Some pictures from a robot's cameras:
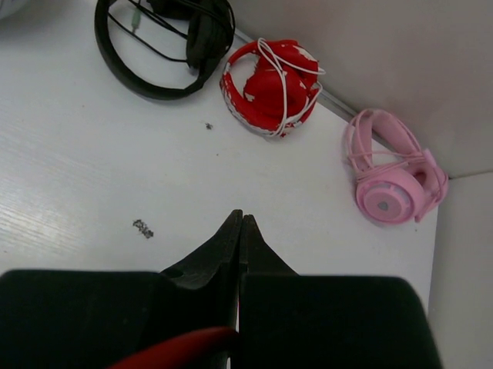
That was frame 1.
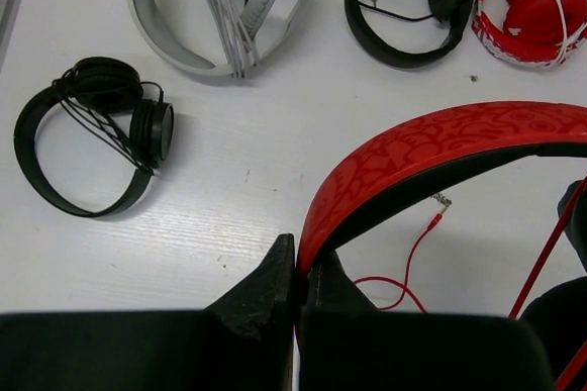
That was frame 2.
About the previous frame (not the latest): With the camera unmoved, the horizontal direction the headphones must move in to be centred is left.
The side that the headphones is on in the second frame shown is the left.
